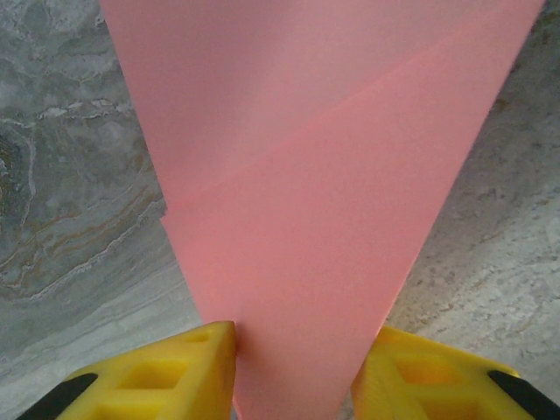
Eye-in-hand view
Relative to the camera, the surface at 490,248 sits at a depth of 3.8 inches.
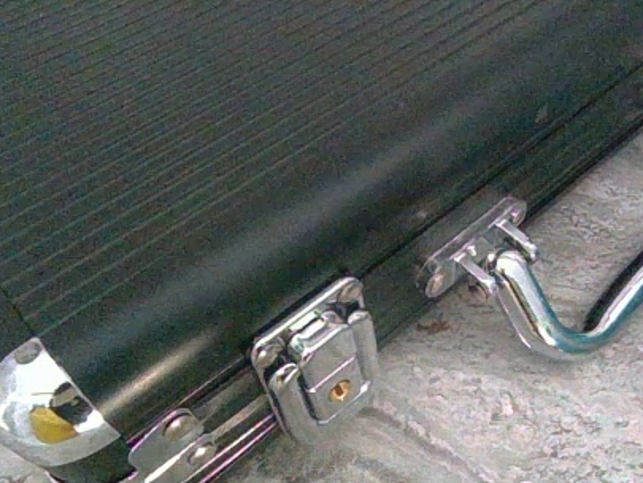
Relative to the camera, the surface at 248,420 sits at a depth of 5.2 inches.
